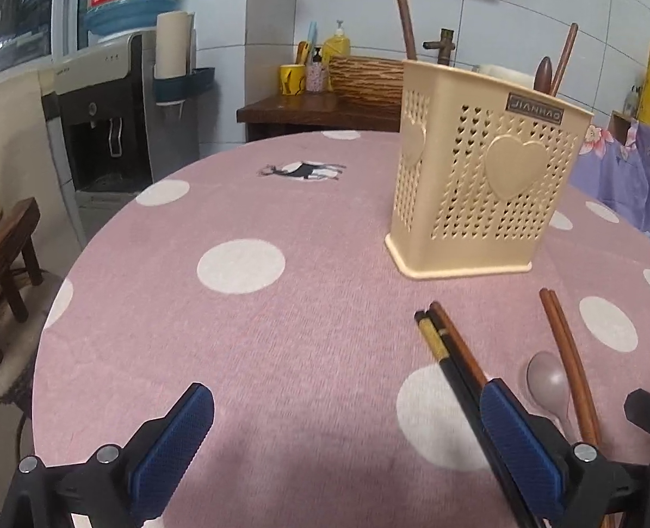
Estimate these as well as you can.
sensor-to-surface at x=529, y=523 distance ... 9.9 centimetres.
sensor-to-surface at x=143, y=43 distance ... 55.8 centimetres.
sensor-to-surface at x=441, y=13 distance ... 87.9 centimetres.
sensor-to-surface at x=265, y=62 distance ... 89.3 centimetres.
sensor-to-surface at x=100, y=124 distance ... 67.4 centimetres.
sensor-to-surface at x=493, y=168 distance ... 19.5 centimetres.
